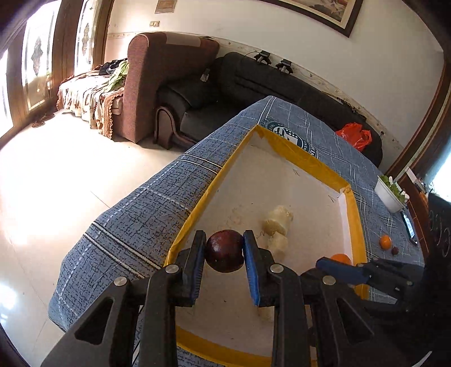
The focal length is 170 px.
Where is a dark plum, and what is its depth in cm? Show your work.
Location: (224, 250)
Endpoints: (224, 229), (224, 273)
Apparent size = 273 − 229 = 44 px
Physical size ≈ 3.0 cm
Depth = focal length × physical size / apparent size = 170 × 3.0 / 44 = 11.6 cm
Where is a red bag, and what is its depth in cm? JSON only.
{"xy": [355, 136], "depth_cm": 91.5}
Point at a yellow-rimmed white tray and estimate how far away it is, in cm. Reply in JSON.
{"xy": [305, 162], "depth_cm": 30.2}
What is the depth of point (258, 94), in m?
1.308
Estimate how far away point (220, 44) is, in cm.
134.4
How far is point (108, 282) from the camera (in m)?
0.103
